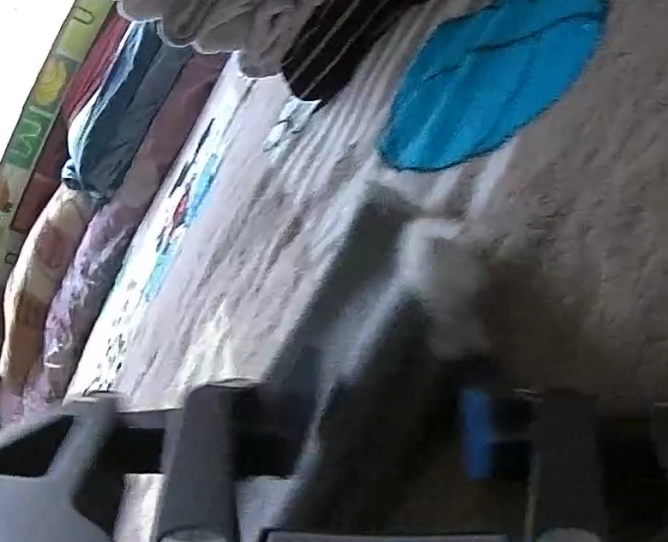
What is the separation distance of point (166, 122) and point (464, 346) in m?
1.14

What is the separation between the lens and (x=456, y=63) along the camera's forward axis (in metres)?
0.22

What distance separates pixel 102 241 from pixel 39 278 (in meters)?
0.25

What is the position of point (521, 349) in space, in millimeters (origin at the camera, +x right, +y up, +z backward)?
(39, -17, -129)

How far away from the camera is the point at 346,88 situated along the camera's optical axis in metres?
0.34

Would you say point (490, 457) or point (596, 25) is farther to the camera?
point (596, 25)

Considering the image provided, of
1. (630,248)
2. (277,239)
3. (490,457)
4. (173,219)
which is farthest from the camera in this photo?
(173,219)

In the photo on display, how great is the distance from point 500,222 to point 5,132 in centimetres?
181.7

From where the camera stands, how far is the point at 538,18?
6.98 inches

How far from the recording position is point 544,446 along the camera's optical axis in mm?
77

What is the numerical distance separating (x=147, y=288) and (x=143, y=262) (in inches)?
7.35

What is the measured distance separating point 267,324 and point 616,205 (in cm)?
19.9

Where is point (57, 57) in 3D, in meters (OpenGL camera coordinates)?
(-0.730, 0.537, -1.491)

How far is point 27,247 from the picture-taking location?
1.41m

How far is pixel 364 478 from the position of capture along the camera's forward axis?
125mm

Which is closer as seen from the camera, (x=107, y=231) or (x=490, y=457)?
(x=490, y=457)

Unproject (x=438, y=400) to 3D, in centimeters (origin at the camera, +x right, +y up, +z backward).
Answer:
(2.1, -2.6, -12.7)

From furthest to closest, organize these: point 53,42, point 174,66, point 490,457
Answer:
point 53,42 → point 174,66 → point 490,457

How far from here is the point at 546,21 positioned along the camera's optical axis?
6.80 inches

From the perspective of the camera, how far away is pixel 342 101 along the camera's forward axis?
0.34 metres

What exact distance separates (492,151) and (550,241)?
0.05 metres

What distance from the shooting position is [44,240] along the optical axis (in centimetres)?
134.4

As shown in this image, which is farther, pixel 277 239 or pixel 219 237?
pixel 219 237
